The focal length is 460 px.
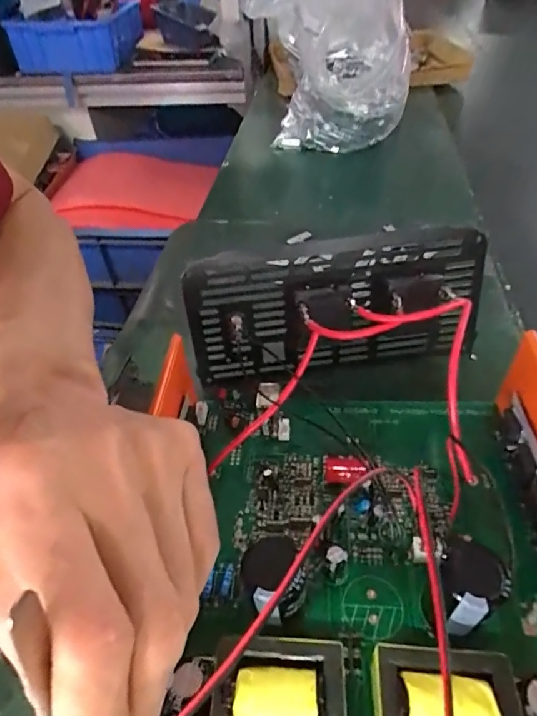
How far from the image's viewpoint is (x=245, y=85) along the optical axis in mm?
765

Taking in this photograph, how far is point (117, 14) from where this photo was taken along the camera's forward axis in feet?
2.71

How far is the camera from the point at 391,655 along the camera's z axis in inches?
6.47

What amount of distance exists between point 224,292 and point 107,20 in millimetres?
816

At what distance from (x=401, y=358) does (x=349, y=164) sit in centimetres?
33.3

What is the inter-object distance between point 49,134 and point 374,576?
0.97m

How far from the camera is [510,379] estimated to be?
0.832 feet

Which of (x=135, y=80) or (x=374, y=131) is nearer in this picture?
(x=374, y=131)

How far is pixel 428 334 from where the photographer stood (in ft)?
1.01

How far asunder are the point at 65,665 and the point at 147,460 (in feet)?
0.18

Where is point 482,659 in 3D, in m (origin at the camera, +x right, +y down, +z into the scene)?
(0.075, 0.106, 0.162)

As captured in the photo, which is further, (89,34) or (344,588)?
(89,34)

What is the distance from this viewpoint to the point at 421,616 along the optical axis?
19.7 centimetres

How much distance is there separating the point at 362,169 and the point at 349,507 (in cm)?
44.6

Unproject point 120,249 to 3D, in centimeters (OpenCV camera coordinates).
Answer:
(-24.6, -18.0, 76.2)

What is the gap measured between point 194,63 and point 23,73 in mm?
315

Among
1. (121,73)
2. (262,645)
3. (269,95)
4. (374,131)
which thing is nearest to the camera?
(262,645)

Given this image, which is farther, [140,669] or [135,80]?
[135,80]

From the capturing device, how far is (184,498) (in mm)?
151

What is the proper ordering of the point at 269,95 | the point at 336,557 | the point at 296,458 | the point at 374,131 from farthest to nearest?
1. the point at 269,95
2. the point at 374,131
3. the point at 296,458
4. the point at 336,557

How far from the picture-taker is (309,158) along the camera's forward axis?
22.96 inches

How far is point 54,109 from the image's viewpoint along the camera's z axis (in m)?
0.86

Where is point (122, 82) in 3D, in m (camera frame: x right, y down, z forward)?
(-0.257, -0.485, 0.817)
